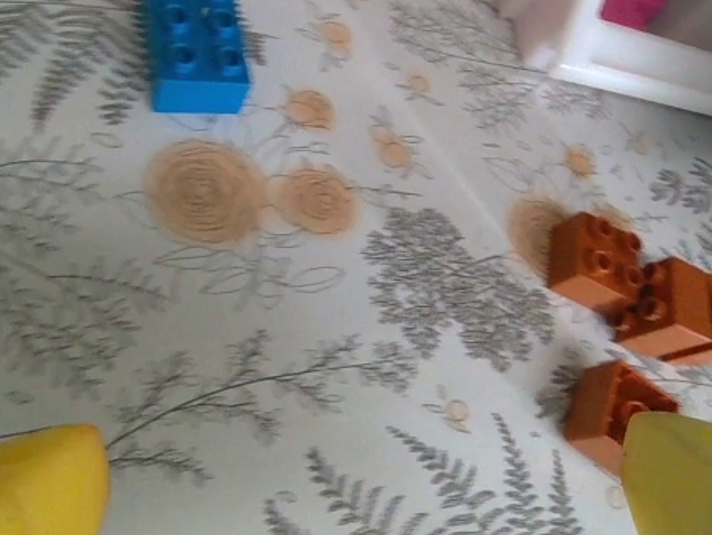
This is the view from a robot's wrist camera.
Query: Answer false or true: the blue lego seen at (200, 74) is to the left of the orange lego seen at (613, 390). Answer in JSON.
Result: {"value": "true"}
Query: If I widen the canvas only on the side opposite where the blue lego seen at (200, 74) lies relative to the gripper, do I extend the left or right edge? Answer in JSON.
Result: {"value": "right"}
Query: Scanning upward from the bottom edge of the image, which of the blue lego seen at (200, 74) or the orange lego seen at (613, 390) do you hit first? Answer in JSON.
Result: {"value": "the orange lego"}
